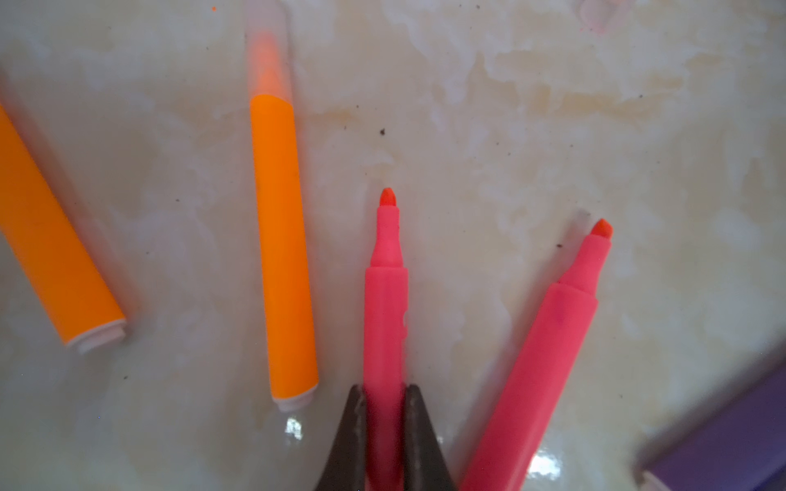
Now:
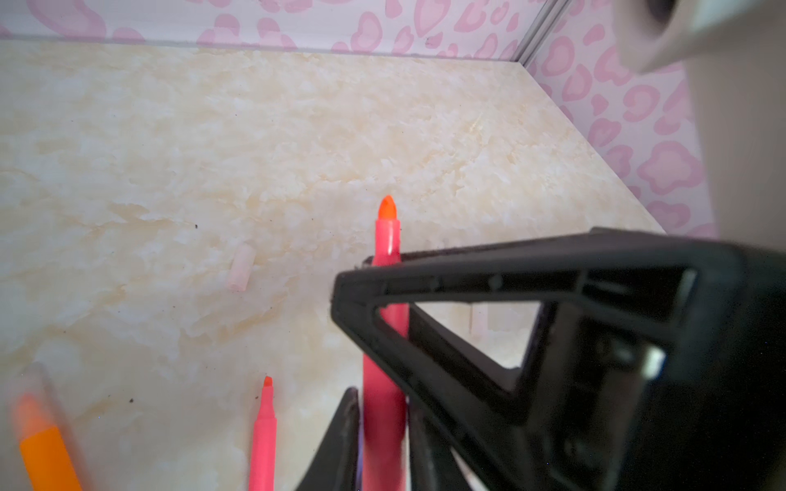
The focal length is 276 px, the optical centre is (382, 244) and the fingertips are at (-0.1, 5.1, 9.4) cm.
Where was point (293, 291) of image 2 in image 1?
[694, 84]
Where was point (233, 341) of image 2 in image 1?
[554, 122]
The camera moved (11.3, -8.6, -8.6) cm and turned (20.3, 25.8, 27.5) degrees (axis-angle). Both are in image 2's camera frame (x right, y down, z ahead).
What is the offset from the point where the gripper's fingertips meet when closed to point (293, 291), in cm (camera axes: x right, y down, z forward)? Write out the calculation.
Same point in image 1: (694, 84)
Lens distortion: small
With the camera's turn undone = (694, 84) rotated by (-20.3, -25.8, -27.5) degrees = (431, 160)
Parallax in x = 431 - 293 = 138 px
Pixels from centre = 431 - 382 = 49 px
Depth = (focal length · move right - pixels from centre · move ahead) / parallax = (276 · 11.3 - 49 · (-8.6)) / 138 = (3118.8 - (-421.4)) / 138 = 3540.2 / 138 = 25.7 cm
Right of the camera ≈ -8.3 cm
Down from the camera ≈ 4.1 cm
From the fingertips = (right, down, depth) - fingertips = (-8.3, 4.1, 25.7) - (-0.1, 5.1, 9.4) = (-8.2, -1.0, 16.3) cm
Between the fingers? no
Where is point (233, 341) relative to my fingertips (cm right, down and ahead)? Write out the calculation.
Same point in image 1: (554, 122)
Lens distortion: small
With the camera's turn undone = (554, 122) rotated by (-20.3, -25.8, -27.5) degrees = (369, 207)
Parallax in x = 369 - 233 = 136 px
Pixels from centre = 369 - 382 = -13 px
Depth = (focal length · move right - pixels from centre · move ahead) / parallax = (276 · 11.3 - (-13) · (-8.6)) / 136 = (3118.8 - 111.8) / 136 = 3007 / 136 = 22.1 cm
Right of the camera ≈ -11.9 cm
Down from the camera ≈ 7.2 cm
From the fingertips = (right, down, depth) - fingertips = (-11.9, 7.2, 22.1) - (-0.1, 5.1, 9.4) = (-11.8, 2.1, 12.7) cm
Between the fingers? no
